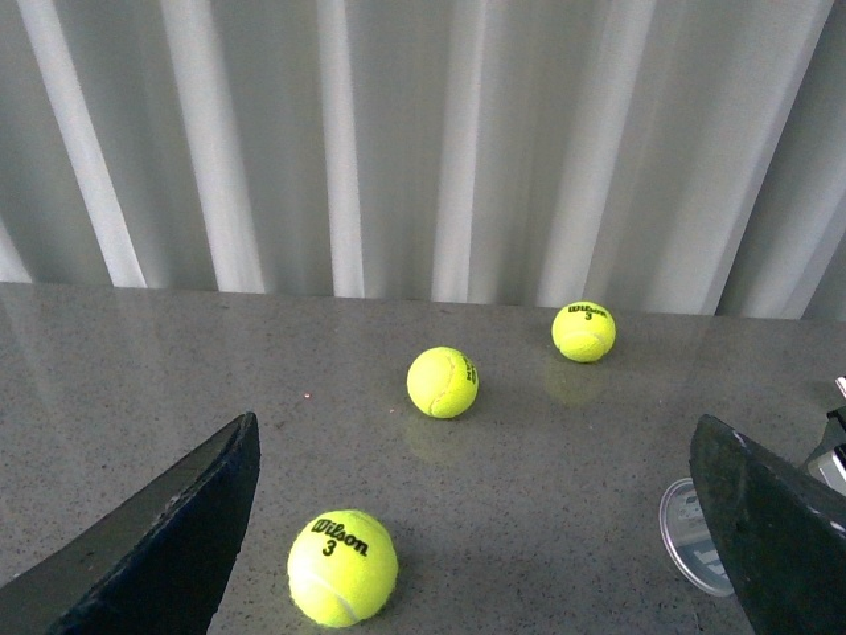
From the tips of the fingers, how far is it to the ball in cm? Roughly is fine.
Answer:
~24 cm
